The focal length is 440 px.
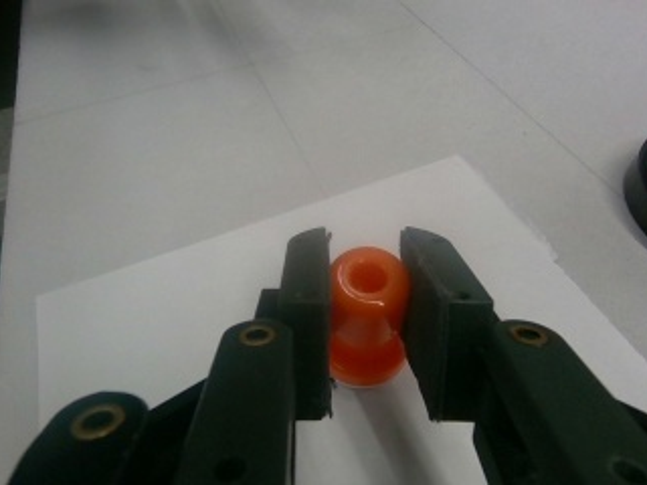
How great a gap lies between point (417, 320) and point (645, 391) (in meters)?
0.07

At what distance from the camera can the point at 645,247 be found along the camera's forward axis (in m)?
0.13

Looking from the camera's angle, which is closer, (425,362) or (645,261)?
(425,362)

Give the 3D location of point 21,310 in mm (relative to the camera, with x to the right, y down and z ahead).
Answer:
(-91, 21, 132)

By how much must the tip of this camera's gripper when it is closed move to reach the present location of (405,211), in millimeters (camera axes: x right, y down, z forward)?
(18, -19, 35)

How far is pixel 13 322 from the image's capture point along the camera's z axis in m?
0.13

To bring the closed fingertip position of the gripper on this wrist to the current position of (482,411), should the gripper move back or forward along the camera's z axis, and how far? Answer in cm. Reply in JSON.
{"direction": "back", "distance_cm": 4.0}

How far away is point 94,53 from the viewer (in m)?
0.22

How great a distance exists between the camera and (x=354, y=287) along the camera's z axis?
90 millimetres

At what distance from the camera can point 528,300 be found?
4.91 inches

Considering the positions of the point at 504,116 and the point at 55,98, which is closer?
the point at 504,116

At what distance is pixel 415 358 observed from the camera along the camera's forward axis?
0.280 ft

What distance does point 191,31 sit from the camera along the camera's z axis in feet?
0.76

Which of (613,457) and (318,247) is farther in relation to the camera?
(318,247)

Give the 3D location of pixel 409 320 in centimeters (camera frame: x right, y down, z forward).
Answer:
(1.7, 1.6, 8.9)

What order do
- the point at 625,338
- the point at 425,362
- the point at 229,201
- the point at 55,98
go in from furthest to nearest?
1. the point at 55,98
2. the point at 229,201
3. the point at 625,338
4. the point at 425,362

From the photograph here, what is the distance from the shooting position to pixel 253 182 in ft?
0.53

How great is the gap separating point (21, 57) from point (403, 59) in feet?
0.63

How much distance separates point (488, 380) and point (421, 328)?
15 mm

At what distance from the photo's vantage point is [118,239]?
14.7 centimetres

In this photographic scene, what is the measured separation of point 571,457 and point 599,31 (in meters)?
0.23

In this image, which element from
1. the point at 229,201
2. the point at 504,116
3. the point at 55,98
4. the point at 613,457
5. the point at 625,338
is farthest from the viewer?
the point at 55,98

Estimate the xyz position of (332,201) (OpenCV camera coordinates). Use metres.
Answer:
(0.003, -0.014, 0.152)

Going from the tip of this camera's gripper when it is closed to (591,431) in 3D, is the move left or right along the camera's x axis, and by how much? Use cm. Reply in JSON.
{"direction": "right", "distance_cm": 1.9}

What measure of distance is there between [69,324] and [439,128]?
0.478 ft

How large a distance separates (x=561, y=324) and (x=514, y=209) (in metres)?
0.04

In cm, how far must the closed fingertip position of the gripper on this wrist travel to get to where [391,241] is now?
3.2
